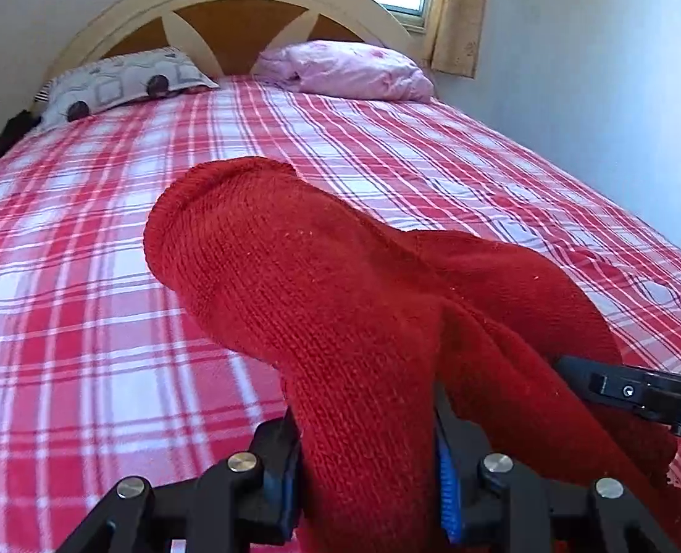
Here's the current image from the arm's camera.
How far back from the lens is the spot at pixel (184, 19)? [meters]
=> ~1.211 m
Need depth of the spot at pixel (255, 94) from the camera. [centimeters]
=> ~107.1 cm
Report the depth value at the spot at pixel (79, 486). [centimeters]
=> ~17.1 cm
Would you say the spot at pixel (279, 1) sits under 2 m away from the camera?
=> yes
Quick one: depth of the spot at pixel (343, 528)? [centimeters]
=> ~7.4 cm
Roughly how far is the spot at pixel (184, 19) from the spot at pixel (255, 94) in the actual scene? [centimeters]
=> ~64.4 cm
